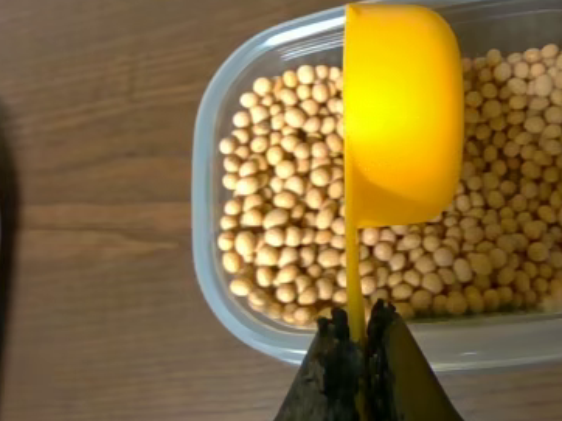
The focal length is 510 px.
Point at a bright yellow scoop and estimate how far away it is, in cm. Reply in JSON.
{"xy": [402, 90], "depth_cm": 11.7}
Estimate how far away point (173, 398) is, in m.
0.230
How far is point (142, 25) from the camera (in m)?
0.292
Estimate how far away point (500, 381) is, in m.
0.201
